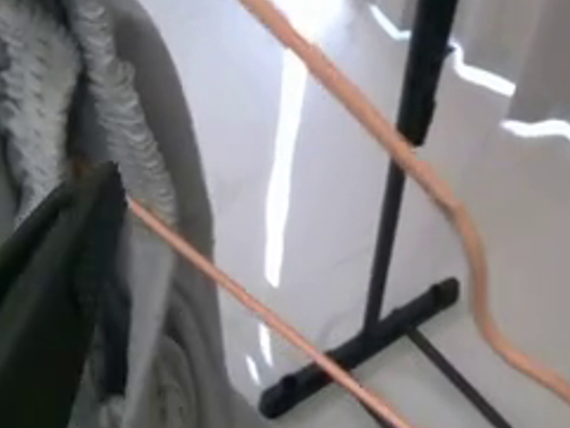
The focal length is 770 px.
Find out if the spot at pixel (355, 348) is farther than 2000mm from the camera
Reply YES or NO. NO
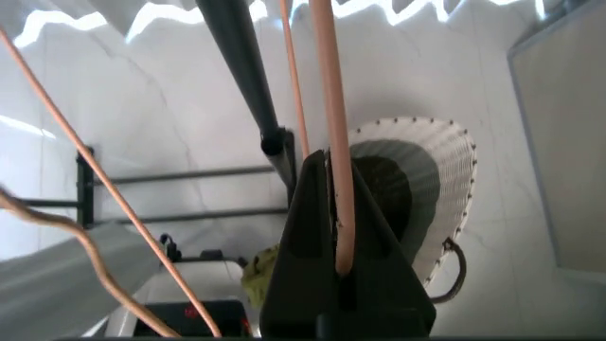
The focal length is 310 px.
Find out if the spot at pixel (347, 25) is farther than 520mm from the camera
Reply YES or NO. YES
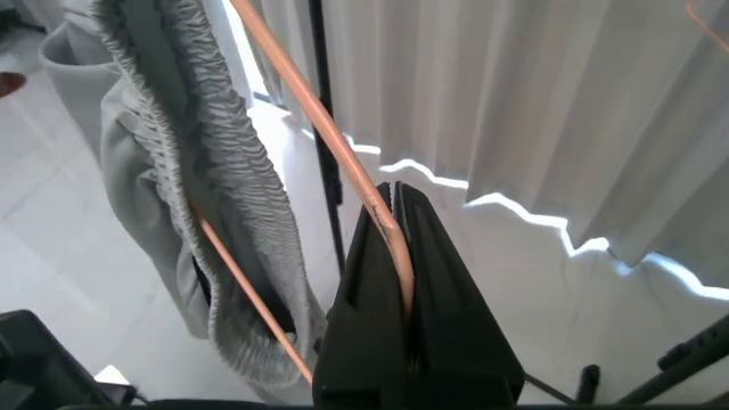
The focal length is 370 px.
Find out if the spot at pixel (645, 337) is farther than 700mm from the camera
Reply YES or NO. YES
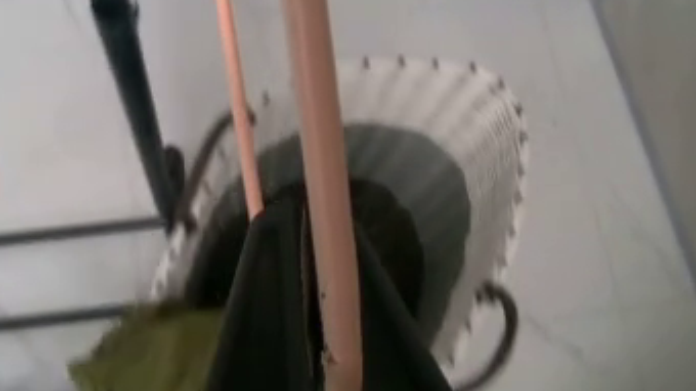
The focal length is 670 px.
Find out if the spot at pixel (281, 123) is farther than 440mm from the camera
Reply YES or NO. YES
